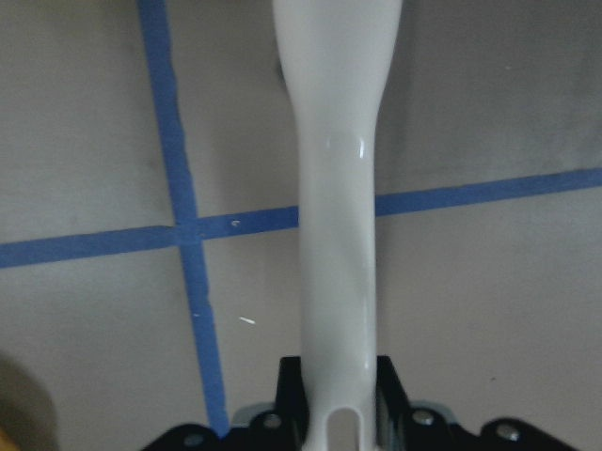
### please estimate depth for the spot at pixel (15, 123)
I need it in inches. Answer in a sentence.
In camera coordinates, the spot at pixel (15, 123) has a depth of 6 in.

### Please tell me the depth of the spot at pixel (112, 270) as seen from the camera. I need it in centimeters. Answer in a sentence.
The camera is separated from the spot at pixel (112, 270) by 18 cm.

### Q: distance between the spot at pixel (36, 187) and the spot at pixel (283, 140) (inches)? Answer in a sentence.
The distance separating the spot at pixel (36, 187) and the spot at pixel (283, 140) is roughly 4 in.

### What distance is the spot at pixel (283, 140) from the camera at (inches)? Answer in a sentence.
In this image, the depth of the spot at pixel (283, 140) is roughly 7 in.

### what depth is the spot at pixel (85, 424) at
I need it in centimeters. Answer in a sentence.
In this image, the depth of the spot at pixel (85, 424) is roughly 20 cm.

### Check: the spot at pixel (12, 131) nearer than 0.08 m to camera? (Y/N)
N

